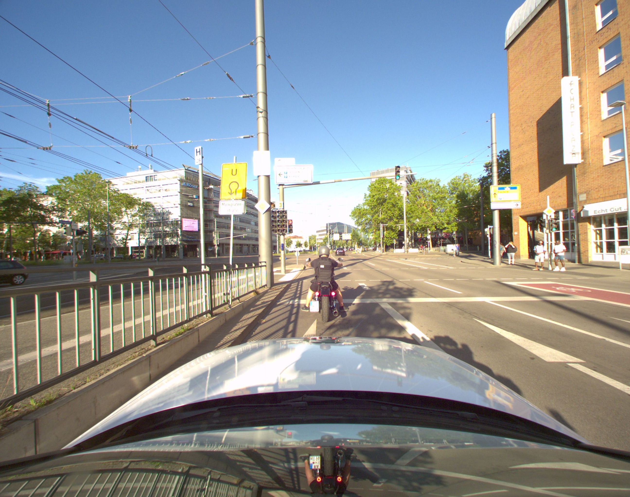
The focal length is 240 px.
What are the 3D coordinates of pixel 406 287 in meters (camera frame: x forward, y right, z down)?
(8.98, 3.29, 1.52)

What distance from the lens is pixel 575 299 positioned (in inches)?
259

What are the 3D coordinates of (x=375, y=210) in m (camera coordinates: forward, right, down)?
(61.25, 14.52, -9.47)

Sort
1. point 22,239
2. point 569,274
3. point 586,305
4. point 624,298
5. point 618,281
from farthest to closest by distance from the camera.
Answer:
point 22,239, point 569,274, point 618,281, point 624,298, point 586,305

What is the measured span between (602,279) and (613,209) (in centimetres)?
693

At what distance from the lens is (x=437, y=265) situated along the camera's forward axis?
19210 millimetres

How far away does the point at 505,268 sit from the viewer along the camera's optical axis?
629 inches

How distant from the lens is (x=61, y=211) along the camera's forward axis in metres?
42.3

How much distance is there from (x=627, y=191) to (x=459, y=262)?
10.8 metres

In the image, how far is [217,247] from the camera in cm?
7091

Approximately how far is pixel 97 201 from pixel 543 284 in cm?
7013

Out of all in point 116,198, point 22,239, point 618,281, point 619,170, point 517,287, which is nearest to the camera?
point 517,287

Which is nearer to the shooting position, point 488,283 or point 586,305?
point 586,305

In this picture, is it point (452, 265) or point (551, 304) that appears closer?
point (551, 304)

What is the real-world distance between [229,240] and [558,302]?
82.4 meters

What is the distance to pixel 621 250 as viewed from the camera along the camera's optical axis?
1224cm

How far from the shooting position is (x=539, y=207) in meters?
19.0

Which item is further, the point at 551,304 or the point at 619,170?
the point at 619,170

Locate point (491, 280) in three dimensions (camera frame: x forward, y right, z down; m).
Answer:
(10.40, 7.61, 1.46)

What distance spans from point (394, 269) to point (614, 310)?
1083 cm

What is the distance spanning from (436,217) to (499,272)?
51694 millimetres

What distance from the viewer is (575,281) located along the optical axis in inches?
389

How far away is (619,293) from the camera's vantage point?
732 cm
